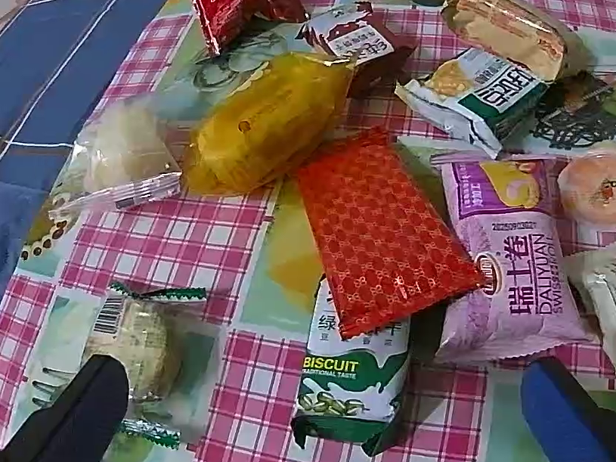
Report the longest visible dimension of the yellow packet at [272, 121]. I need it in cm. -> 11
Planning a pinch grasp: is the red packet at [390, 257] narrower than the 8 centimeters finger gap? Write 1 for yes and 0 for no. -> 1
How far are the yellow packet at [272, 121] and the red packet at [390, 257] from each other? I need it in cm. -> 9
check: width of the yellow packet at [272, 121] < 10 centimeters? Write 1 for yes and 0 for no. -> 1
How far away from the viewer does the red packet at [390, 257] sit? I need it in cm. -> 19
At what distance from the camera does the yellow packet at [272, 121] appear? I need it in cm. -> 23
